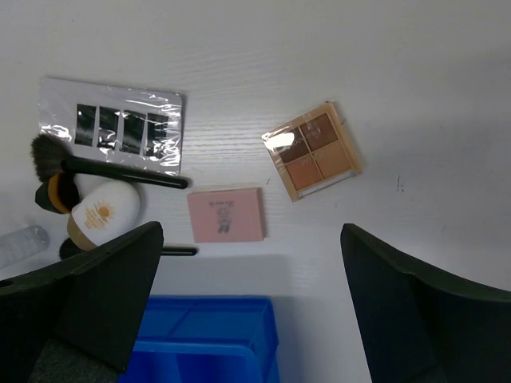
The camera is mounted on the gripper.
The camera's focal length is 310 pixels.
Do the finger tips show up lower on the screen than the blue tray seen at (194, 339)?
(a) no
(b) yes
a
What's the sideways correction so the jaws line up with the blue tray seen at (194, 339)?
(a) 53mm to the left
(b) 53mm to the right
a
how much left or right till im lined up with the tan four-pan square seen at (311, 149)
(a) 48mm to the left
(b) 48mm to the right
b
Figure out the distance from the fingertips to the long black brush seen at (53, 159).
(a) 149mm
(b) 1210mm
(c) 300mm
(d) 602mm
c
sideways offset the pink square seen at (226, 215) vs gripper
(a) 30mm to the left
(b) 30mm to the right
a
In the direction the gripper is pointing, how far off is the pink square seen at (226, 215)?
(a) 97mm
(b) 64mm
a
